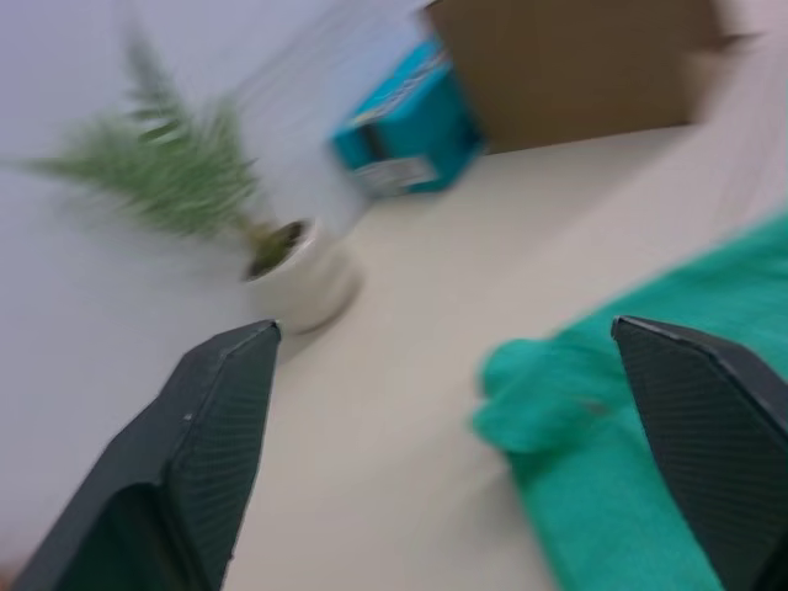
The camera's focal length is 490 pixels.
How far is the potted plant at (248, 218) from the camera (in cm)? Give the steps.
Actual span ≈ 28.8 cm
Endpoints: (102, 115), (355, 293)
Span in pixels = sqrt((355 - 102)^2 + (293 - 115)^2) = 309 px
Distance from the camera = focal length * actual span / span in pixels = 490 * 28.8 / 309 = 45.7 cm
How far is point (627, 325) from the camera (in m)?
0.10
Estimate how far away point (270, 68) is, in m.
0.53
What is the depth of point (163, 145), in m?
0.45
